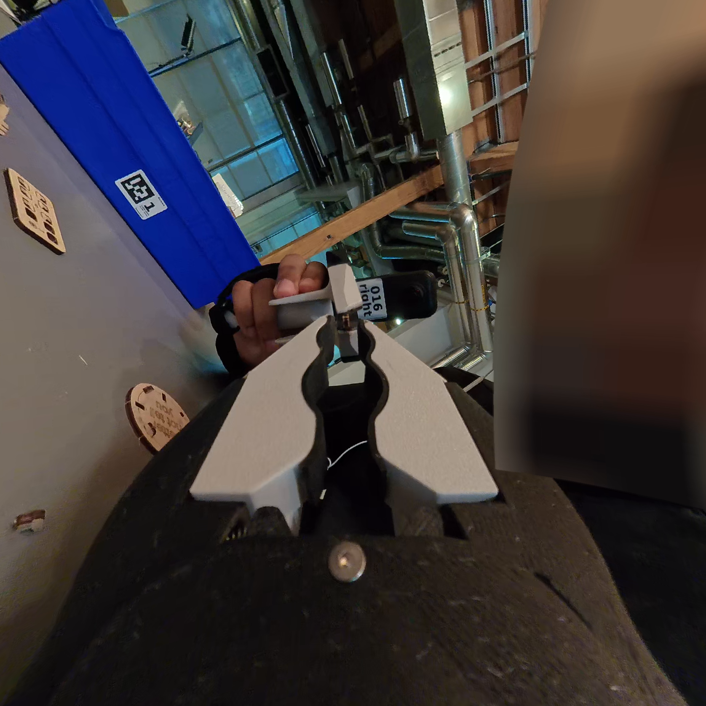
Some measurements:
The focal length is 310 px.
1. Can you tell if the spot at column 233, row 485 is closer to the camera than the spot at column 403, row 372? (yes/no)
yes
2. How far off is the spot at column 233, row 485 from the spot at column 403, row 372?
approximately 0.06 m
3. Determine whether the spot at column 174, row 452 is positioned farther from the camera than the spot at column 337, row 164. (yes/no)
no
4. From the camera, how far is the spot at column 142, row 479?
approximately 0.07 m
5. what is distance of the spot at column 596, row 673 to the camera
approximately 0.04 m
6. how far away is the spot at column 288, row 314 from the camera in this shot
approximately 0.24 m
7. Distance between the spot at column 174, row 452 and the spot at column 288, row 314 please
approximately 0.18 m
